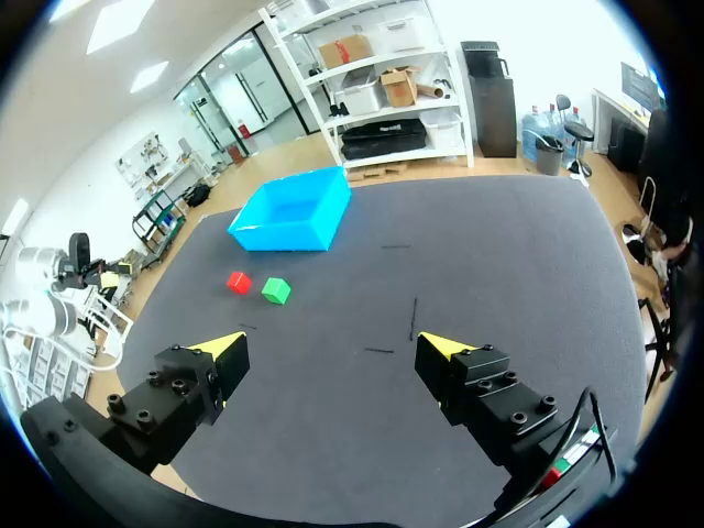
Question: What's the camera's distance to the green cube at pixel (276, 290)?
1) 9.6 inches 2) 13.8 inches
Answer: 2

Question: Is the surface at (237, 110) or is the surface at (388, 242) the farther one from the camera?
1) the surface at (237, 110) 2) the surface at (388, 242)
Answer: 1

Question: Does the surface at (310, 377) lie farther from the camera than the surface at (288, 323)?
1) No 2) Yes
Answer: 1

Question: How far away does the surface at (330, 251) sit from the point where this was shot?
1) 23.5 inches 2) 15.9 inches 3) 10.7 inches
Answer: 2

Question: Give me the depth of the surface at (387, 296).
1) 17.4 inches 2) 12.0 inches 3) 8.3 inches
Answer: 2

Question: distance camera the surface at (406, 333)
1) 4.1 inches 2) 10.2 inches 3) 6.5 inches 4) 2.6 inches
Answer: 2

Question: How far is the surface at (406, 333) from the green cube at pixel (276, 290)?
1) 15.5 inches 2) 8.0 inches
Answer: 2

